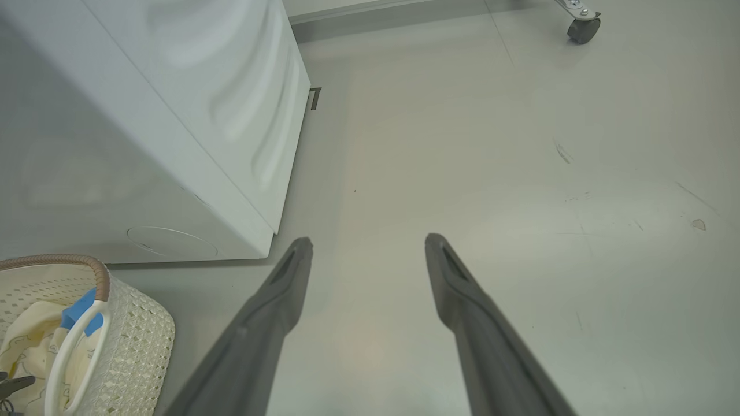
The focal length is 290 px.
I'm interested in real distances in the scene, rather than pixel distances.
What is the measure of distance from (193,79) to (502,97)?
0.528m

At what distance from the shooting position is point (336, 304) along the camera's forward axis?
1.266ft

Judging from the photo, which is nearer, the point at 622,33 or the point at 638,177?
the point at 638,177

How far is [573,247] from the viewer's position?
37.8 centimetres

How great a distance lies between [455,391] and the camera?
31.0cm

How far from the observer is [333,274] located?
0.412m

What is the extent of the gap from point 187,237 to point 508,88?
2.040 ft

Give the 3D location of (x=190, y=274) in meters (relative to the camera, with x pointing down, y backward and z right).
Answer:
(0.109, -0.443, -0.280)

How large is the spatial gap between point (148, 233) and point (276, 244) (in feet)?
0.549

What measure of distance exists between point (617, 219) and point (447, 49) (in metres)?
0.520

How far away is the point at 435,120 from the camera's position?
21.96 inches

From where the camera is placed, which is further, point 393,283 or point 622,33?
point 622,33

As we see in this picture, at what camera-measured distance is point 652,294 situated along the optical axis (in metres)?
0.330

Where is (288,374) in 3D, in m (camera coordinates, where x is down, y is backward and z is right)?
(0.207, -0.346, -0.099)

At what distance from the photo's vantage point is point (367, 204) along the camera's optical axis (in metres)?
0.472

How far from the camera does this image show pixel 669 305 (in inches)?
12.62

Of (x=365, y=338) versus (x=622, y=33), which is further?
(x=622, y=33)

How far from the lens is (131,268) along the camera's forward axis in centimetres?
46.5

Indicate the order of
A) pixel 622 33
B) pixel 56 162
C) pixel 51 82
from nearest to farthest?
pixel 51 82, pixel 56 162, pixel 622 33

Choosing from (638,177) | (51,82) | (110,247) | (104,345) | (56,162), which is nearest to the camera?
(51,82)

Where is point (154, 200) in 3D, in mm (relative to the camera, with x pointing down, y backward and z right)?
(-5, -282, -216)

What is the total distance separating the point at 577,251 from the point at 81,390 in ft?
1.889

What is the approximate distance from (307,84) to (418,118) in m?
0.265
